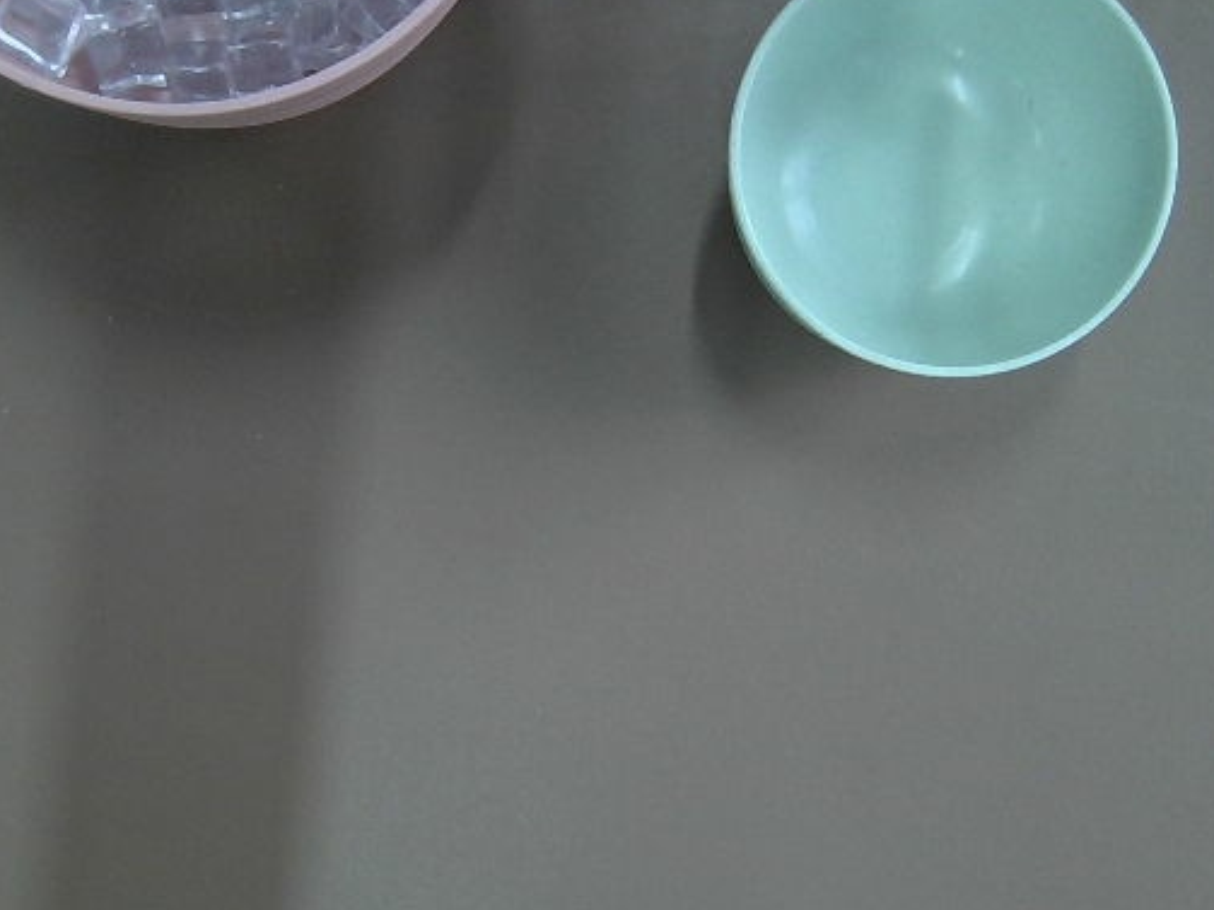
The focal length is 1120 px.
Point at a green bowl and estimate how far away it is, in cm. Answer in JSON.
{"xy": [952, 153], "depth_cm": 38.7}
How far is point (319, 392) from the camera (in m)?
0.40
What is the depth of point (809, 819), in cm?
39.8
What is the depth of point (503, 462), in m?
0.40
